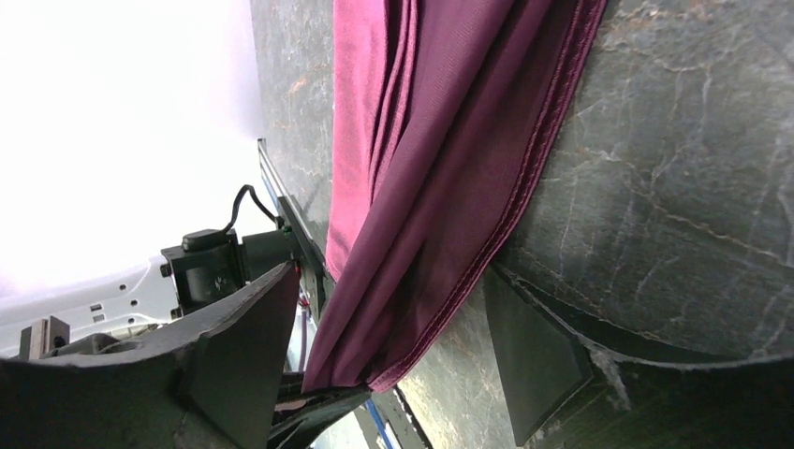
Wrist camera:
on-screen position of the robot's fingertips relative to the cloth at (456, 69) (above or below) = below
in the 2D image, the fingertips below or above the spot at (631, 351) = above
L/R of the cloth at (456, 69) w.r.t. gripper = right
